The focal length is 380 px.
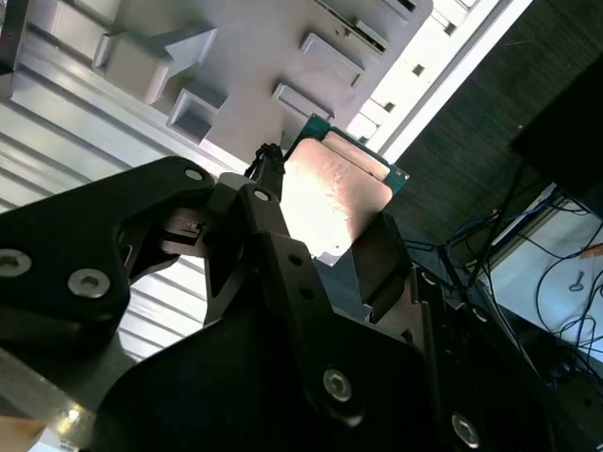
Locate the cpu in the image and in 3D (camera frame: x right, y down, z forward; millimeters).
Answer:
[332,196], at (12, -12, 148)

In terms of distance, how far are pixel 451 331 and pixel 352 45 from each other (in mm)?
285

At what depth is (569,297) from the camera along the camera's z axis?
1.392m

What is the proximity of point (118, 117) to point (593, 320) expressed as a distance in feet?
5.813

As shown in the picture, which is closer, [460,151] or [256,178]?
[256,178]

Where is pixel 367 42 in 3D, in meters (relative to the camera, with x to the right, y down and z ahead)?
(0.052, -0.144, 0.294)

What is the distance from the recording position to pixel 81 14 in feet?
1.035

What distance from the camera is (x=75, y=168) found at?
39.2 cm

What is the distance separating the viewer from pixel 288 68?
12.96 inches

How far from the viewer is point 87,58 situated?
1.096 feet

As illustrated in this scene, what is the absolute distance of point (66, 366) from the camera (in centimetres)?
6.1

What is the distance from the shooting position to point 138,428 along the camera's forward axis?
0.173ft

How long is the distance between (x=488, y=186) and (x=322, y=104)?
1.156 metres

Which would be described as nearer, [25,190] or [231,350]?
[231,350]

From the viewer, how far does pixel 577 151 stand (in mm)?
994

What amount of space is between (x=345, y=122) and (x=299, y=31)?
8.8cm

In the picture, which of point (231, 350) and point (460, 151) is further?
point (460, 151)

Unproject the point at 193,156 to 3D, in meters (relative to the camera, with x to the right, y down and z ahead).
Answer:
(-0.110, -0.071, 0.384)
